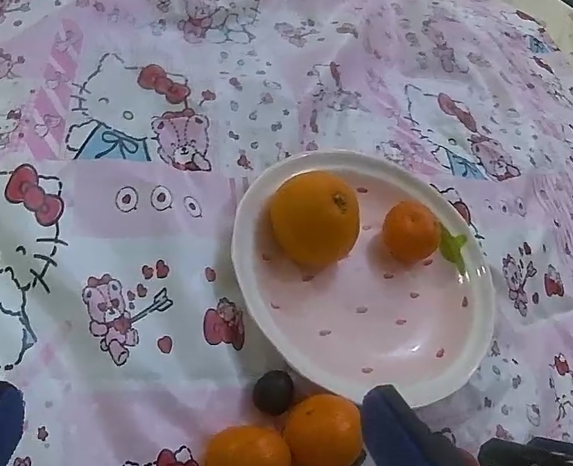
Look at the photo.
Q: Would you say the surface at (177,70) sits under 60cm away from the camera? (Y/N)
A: Y
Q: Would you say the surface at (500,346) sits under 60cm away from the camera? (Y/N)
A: Y
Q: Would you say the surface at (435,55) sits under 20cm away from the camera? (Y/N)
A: N
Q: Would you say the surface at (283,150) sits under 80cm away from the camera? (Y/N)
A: Y
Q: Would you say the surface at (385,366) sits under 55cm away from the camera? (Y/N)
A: Y
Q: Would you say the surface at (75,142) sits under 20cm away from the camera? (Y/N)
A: N
